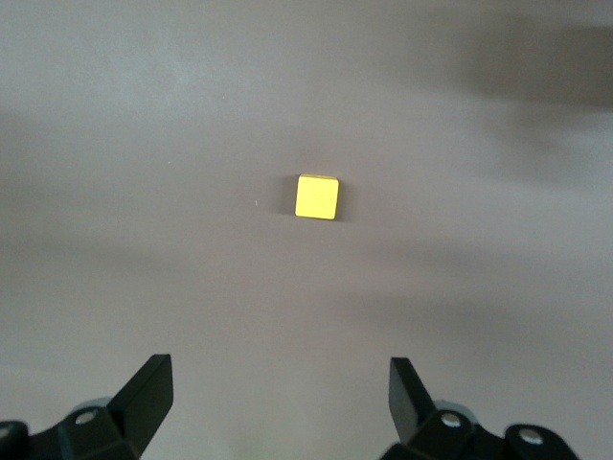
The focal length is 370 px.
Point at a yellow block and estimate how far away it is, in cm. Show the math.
Pixel: (318, 191)
Endpoints: (315, 217), (319, 176)
Size in the image = sqrt((319 - 315)**2 + (217 - 176)**2) = 41 px
True size ~ 5.1 cm
Distance from the camera = focal length * true size / size in the image = 370 * 5.1 / 41 = 46.0 cm
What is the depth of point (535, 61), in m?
0.460
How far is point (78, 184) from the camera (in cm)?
51.3
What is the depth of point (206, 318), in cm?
55.3
